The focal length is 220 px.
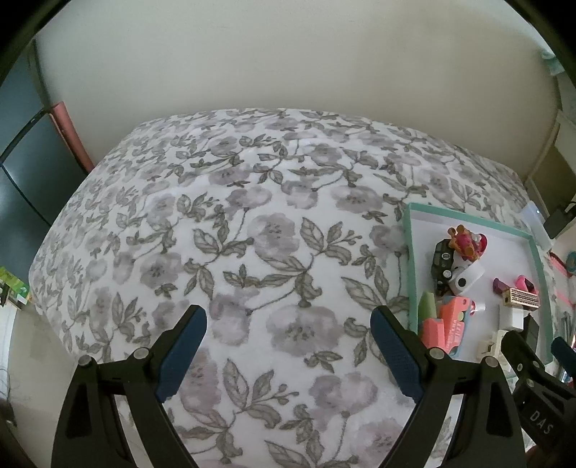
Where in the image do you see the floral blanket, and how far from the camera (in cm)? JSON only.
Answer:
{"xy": [252, 223], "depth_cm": 29.8}

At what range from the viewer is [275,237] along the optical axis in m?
0.283

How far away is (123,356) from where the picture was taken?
8.02 inches

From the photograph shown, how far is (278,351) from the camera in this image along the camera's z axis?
20.9cm

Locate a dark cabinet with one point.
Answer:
(22, 173)

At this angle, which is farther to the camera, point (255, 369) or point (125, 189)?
point (125, 189)

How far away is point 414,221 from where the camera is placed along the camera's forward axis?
27.5 cm

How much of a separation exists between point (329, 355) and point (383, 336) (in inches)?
4.90

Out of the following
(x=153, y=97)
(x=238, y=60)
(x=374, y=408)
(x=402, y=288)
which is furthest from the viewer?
(x=153, y=97)

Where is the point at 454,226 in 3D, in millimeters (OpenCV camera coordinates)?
(254, -31, 264)

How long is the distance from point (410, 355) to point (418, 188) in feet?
1.068

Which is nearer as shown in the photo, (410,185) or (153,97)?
(410,185)

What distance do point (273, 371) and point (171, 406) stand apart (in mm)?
130

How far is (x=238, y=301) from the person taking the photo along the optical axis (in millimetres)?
241

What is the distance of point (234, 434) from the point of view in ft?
0.524

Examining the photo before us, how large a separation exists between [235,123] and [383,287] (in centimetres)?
48.3

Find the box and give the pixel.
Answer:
(409, 252)

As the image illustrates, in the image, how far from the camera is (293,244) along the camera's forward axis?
27.6cm

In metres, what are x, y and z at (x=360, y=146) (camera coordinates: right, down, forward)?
(0.140, -0.193, 0.377)

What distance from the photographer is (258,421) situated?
0.168 meters
